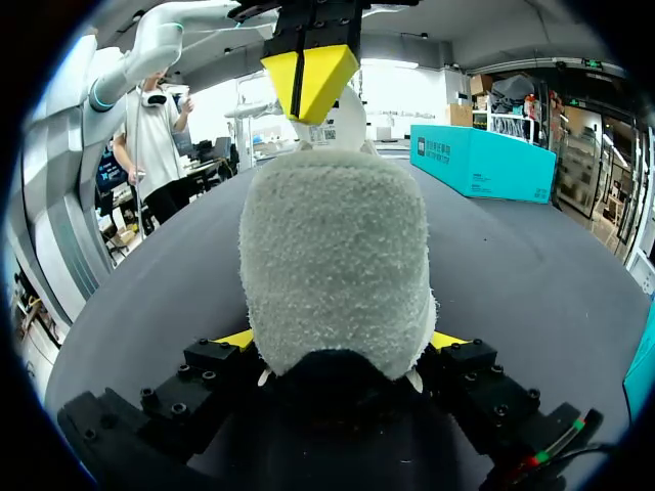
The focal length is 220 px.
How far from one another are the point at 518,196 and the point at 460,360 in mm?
490

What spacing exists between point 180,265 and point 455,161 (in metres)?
0.514

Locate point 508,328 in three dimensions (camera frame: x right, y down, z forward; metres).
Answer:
(0.127, 0.059, 0.120)

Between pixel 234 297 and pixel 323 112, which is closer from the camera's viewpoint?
pixel 323 112

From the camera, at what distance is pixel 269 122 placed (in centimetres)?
358.3

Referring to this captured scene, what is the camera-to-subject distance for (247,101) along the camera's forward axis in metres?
1.436

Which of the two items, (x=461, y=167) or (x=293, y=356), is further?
(x=461, y=167)

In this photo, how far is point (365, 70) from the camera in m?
3.226

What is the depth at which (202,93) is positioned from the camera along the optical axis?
2787mm

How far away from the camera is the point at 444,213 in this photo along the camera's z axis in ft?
0.982

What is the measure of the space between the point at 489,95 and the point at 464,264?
13.690ft

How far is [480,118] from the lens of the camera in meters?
3.054

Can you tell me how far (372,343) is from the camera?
0.194 feet

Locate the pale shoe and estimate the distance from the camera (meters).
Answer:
(333, 256), 0.054 meters

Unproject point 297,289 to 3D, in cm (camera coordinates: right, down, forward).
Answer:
(-1.2, 1.0, 5.7)

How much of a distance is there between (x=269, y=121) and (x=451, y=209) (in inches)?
175.39

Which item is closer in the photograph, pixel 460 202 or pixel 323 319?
pixel 323 319

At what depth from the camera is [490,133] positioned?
0.286 meters
